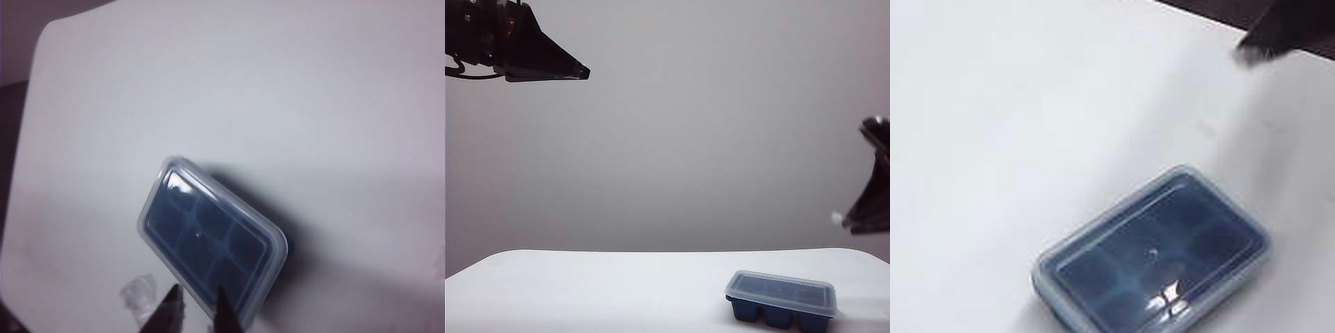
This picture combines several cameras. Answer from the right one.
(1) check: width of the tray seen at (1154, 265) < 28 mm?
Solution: no
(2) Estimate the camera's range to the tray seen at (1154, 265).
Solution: 40.8 cm
